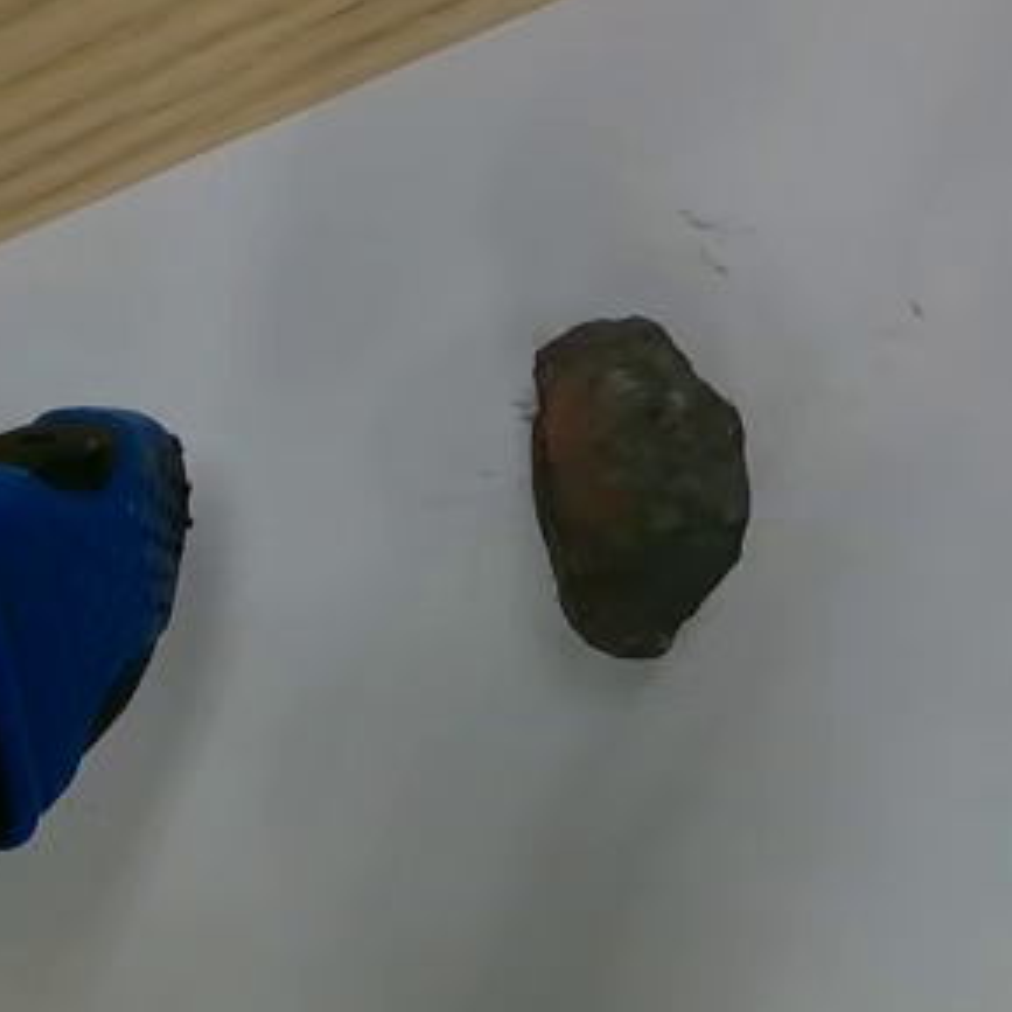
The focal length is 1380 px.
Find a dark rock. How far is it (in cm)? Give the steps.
Pixel: (639, 442)
Edges: (640, 320), (640, 656)
Size in the image = 656 - 320 = 336 px
Physical size ~ 3.0 cm
Distance from the camera = focal length * physical size / size in the image = 1380 * 3.0 / 336 = 12.3 cm
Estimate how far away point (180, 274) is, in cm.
13.0
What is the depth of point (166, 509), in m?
0.120
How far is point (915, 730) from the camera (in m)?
0.138
